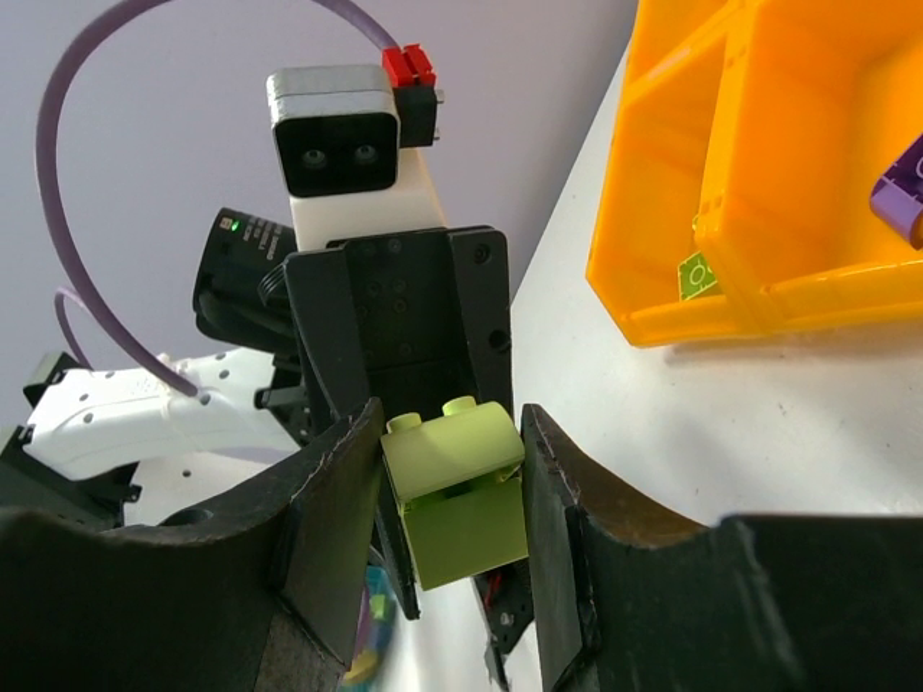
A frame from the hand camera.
Q: Suppose the purple lego at pixel column 899, row 191 gets packed so it sits right over the yellow-green lego at pixel column 453, row 464. In the photo, does the purple lego at pixel column 899, row 191 move right or left?
A: Left
Q: Adding atmospheric haze in post, where far objects fade toward gray, which of the yellow-green lego at pixel column 453, row 464 or the purple lego at pixel column 899, row 191 would keep more of its original color?
A: The yellow-green lego
Q: If someone pokes the right side of the yellow-green lego at pixel column 453, row 464 from the camera's perspective, does it slide farther or closer with respect to the purple lego at pixel column 899, row 191?
A: Farther
